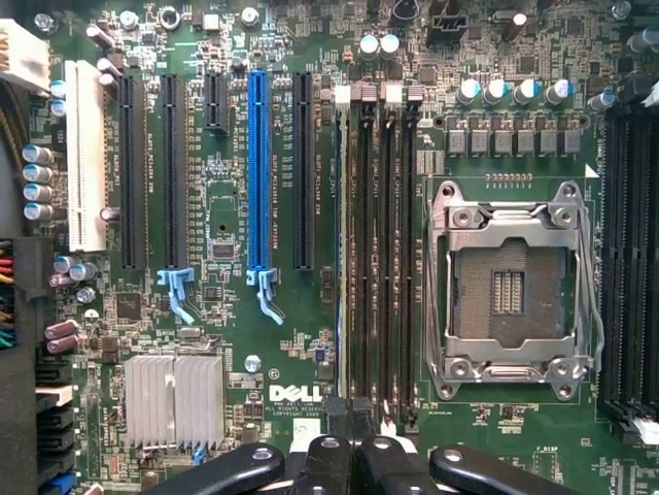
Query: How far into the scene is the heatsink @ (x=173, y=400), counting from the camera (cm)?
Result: The depth is 19.4 centimetres.
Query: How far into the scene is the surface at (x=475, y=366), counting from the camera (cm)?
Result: The depth is 19.2 centimetres.
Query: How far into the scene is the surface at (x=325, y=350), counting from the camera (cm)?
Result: The depth is 19.8 centimetres.
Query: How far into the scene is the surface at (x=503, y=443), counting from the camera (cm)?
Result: The depth is 19.6 centimetres.
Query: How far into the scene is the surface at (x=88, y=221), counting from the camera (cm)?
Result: The depth is 18.7 centimetres.
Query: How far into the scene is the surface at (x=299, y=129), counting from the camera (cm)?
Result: The depth is 18.8 centimetres.
